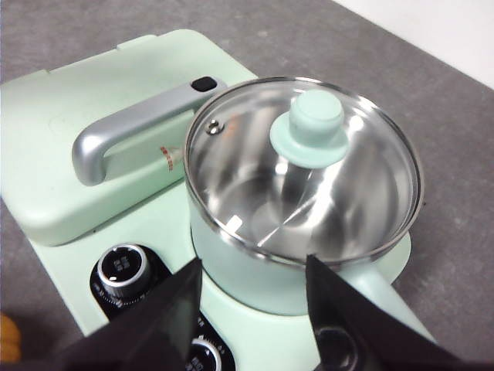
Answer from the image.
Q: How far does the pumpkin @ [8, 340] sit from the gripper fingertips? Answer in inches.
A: 8.8 in
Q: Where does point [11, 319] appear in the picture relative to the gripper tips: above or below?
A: below
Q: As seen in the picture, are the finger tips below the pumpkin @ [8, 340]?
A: no
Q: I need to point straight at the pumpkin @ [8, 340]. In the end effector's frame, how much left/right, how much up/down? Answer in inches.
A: left 6.8 in, then down 4.6 in
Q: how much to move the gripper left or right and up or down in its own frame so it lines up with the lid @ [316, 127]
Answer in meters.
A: right 0.035 m, then up 0.032 m
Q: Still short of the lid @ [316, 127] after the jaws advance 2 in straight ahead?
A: yes
